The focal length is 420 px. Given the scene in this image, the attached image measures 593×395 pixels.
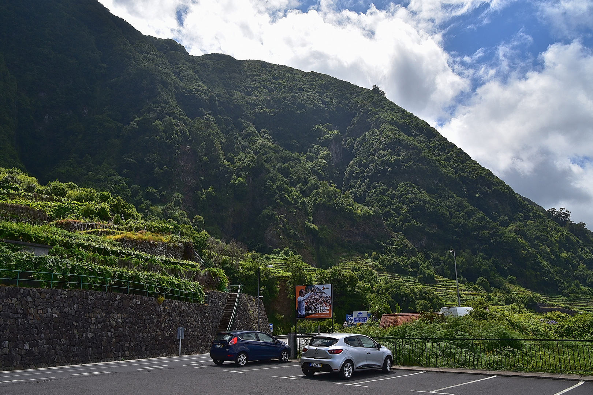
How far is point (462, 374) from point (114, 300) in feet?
57.5

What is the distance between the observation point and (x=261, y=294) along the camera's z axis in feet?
213

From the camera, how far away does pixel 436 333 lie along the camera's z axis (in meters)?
17.2

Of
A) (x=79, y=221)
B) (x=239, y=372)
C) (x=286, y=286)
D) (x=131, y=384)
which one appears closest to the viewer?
(x=131, y=384)

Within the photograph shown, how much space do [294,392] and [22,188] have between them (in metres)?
43.9

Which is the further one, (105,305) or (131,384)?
(105,305)

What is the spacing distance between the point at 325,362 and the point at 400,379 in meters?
2.49

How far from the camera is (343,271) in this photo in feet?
240

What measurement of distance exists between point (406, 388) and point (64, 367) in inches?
572

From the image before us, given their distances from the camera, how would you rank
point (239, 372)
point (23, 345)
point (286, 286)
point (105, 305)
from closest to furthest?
point (239, 372) < point (23, 345) < point (105, 305) < point (286, 286)

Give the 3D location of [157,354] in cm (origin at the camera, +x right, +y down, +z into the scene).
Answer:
(-806, 912, 2456)

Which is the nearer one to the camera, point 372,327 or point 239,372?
point 239,372

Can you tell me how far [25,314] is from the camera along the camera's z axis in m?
18.3

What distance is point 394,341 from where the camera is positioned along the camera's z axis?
17.4 m

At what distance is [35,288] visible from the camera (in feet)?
62.7

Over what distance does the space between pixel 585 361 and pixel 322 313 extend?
9971mm

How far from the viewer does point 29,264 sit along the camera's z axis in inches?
782

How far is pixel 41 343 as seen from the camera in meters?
18.5

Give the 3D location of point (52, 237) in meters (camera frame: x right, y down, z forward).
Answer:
(-14.01, 2.31, 24.42)

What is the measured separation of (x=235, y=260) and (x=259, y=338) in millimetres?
54944

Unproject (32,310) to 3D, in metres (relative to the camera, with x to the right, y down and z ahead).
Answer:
(-11.59, 4.95, 18.61)

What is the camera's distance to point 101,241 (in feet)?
95.8

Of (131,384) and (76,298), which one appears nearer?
(131,384)
